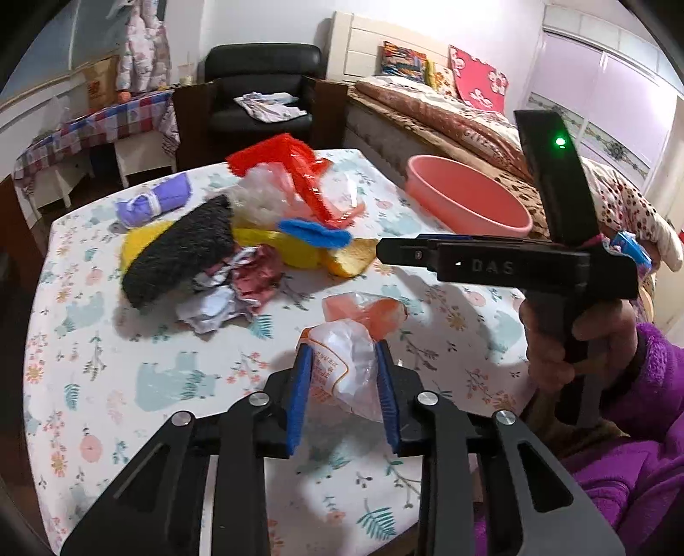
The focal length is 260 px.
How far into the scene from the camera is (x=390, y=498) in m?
0.113

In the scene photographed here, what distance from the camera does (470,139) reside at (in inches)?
24.40

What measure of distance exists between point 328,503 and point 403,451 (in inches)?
3.48

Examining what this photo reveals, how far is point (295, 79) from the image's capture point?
4.343 feet

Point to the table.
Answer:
(86, 334)

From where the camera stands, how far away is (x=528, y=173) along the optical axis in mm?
534

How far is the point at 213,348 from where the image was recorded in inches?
6.45

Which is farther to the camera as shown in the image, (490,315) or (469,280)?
(490,315)

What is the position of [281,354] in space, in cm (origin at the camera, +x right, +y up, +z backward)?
(-4.2, -4.9, -17.1)

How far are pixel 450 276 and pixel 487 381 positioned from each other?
0.373 ft

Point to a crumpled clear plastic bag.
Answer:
[346,355]

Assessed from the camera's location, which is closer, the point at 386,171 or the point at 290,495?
the point at 290,495

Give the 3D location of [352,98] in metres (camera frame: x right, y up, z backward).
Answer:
(0.048, 0.970, -1.149)

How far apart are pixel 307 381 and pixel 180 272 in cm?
10.9

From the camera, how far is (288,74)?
4.284 feet

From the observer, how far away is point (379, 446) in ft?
0.447

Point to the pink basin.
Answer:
[465,200]

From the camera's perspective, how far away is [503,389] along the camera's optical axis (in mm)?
171

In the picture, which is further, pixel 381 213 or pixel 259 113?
pixel 259 113

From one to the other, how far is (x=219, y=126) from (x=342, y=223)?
1220 millimetres
